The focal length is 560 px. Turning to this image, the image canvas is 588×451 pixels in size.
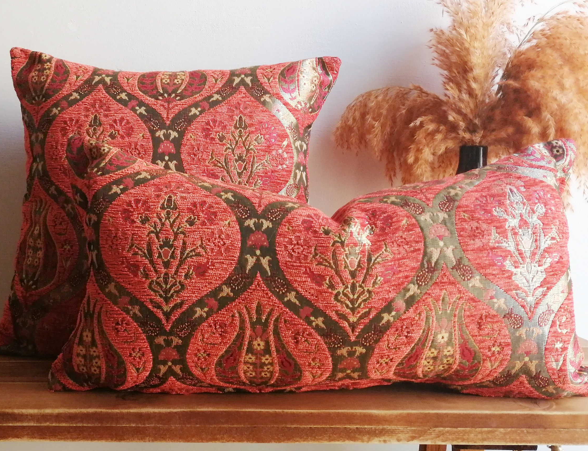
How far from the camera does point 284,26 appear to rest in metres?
1.17

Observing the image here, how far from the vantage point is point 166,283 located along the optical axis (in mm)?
676

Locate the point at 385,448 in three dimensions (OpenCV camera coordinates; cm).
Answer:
(20, 49, 125)

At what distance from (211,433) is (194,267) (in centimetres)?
20

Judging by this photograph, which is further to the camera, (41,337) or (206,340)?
(41,337)

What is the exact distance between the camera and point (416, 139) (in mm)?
1054

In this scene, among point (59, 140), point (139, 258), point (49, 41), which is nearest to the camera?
point (139, 258)

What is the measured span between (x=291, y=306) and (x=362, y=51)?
71cm

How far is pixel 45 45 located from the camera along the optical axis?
1.12 m

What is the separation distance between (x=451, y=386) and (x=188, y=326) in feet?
1.22

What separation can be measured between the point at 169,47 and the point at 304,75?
357 millimetres

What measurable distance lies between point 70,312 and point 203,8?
67 cm

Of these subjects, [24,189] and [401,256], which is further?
[24,189]

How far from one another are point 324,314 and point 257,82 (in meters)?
0.42

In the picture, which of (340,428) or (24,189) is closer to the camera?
(340,428)

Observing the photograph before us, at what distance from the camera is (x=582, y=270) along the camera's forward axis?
1.31 metres

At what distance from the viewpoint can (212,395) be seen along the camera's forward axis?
741 millimetres

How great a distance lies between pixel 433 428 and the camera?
71 cm

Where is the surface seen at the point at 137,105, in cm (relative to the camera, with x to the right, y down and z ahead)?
(-25, -19, 87)

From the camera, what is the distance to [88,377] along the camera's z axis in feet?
2.35

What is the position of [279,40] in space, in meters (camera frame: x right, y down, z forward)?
(-0.03, -0.38, 1.18)

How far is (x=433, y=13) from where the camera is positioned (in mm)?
1211

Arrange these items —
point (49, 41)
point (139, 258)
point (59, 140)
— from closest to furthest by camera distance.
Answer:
1. point (139, 258)
2. point (59, 140)
3. point (49, 41)
